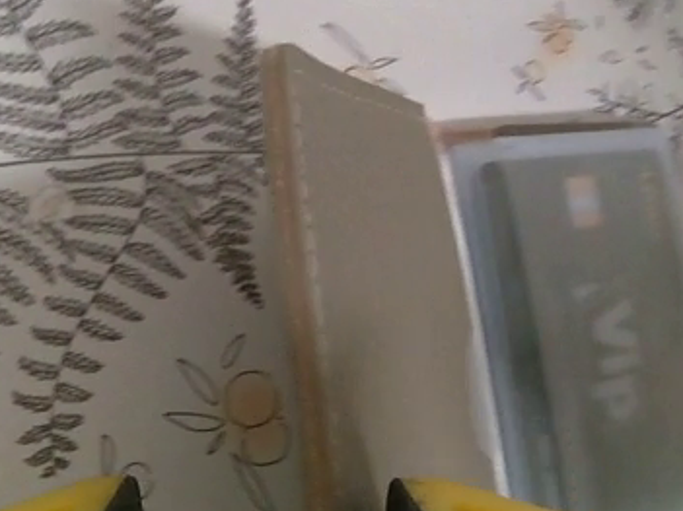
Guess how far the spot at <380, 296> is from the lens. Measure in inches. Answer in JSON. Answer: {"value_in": 4.3}
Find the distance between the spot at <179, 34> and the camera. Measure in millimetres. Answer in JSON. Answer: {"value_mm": 134}
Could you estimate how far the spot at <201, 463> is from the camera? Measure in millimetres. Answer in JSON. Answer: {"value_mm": 128}
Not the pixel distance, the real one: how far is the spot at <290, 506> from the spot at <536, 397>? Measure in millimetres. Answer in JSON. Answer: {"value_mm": 55}
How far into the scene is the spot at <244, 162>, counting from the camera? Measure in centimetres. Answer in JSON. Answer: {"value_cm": 13.9}
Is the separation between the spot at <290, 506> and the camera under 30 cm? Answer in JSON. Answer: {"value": true}
